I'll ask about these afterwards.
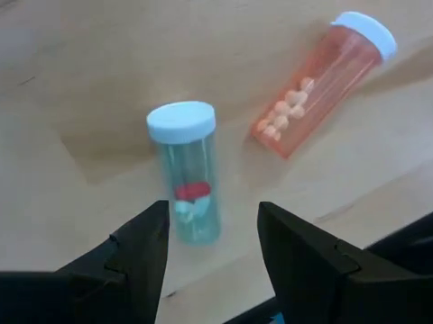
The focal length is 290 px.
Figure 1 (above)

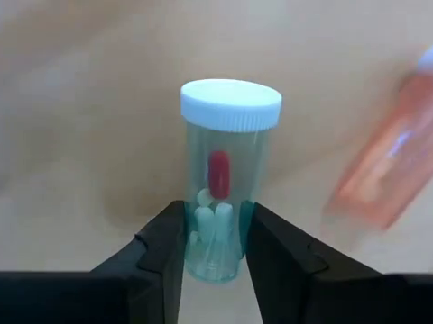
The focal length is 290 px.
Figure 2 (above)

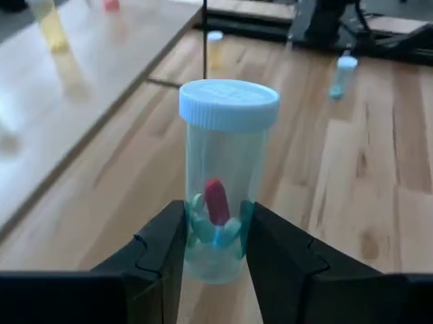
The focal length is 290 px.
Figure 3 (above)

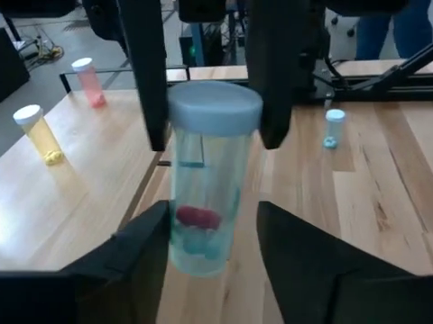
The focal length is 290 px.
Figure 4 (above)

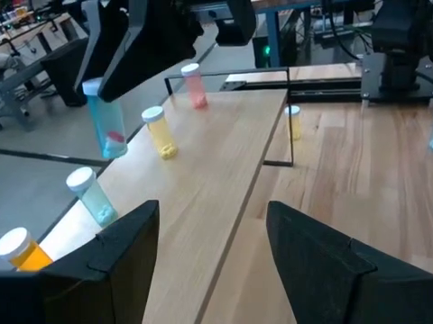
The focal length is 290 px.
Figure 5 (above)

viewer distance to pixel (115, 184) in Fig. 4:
275 millimeters
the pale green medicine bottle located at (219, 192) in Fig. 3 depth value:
88 millimeters
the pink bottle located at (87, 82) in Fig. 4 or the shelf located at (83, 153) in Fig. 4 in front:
the shelf
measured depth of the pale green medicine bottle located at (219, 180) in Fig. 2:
87 millimeters
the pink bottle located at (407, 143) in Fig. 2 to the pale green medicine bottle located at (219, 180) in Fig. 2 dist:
102 millimeters
